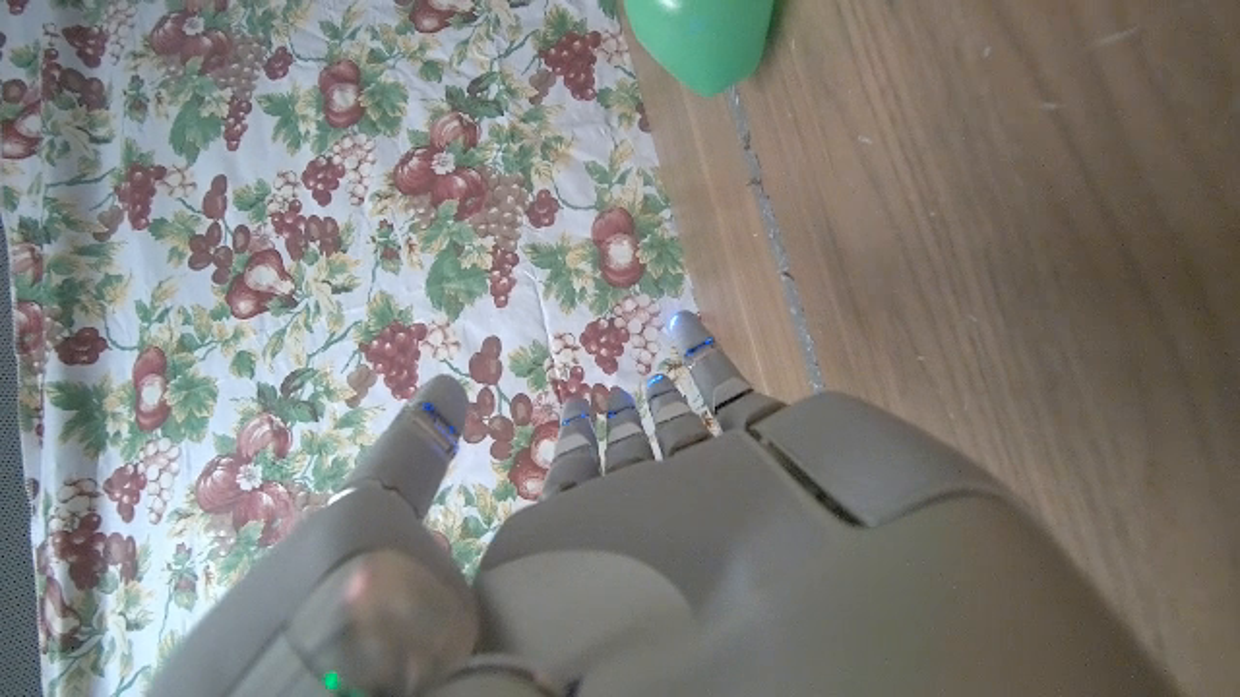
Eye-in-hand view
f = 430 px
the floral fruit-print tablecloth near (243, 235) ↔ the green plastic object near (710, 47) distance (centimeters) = 63.2
